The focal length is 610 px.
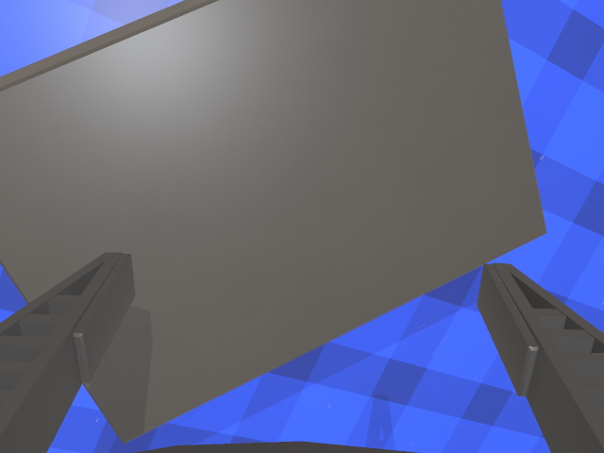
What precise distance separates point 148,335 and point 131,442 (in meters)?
0.082

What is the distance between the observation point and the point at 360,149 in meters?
0.161

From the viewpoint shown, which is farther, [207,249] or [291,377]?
[291,377]

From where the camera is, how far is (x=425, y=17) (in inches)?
6.03

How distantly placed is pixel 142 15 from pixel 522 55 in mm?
129

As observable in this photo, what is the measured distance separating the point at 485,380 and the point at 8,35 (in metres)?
0.222

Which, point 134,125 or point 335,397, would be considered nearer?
point 134,125

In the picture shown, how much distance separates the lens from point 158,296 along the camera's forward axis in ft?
0.523

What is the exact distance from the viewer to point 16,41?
16.7 centimetres

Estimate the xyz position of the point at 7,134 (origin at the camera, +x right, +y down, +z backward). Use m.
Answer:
(-0.066, -0.021, -0.135)

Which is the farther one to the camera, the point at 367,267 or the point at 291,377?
the point at 291,377

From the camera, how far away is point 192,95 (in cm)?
14.4

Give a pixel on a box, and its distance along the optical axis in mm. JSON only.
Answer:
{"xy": [247, 177], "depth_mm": 155}

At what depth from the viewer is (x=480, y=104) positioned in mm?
166

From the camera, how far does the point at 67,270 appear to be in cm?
15.0

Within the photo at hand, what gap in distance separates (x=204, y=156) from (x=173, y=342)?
5.3 cm

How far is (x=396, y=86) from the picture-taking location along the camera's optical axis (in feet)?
0.517

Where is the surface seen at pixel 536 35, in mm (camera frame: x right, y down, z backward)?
(82, -67, -211)
